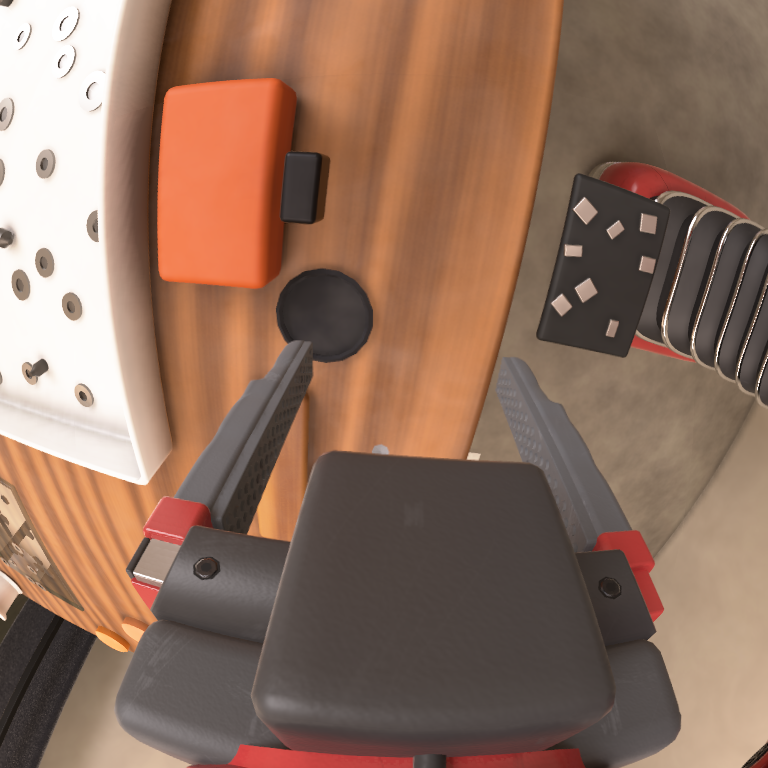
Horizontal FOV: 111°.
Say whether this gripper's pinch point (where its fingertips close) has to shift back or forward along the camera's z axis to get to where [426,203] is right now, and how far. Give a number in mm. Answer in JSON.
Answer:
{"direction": "forward", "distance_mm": 63}

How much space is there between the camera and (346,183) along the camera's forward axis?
22.8cm

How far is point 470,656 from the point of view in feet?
0.09

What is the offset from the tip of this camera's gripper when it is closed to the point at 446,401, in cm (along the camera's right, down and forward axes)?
(3.8, 2.1, 13.0)

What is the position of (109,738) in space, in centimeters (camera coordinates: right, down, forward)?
(-146.8, 189.6, 112.0)

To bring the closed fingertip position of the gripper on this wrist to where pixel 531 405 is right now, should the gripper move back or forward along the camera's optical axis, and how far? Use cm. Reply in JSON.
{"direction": "back", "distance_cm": 4.0}

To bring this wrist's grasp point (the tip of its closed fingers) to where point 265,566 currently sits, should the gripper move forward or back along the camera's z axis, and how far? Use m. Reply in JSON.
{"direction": "back", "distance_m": 0.112}

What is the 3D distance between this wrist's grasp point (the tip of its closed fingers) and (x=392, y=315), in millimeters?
108

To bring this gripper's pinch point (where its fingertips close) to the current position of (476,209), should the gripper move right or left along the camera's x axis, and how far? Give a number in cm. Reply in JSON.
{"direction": "right", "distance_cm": 4.9}

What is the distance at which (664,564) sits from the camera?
145.0cm

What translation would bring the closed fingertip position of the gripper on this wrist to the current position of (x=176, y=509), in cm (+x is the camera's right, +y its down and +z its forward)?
(-5.4, 3.4, -9.5)

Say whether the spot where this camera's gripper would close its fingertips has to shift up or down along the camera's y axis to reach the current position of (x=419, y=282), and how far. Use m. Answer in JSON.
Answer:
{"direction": "up", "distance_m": 0.060}

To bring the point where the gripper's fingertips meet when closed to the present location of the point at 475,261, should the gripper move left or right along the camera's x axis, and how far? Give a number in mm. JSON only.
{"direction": "right", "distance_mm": 50}

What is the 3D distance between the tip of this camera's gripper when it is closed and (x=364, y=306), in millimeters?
108

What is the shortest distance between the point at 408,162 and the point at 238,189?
4.10 inches

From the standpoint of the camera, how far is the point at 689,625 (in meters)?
1.14

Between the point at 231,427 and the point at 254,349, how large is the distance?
19.4cm

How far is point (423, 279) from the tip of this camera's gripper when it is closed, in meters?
0.11

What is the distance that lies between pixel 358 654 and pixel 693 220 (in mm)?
913

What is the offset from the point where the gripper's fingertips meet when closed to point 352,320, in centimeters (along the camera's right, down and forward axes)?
(-3.2, -3.7, 10.4)
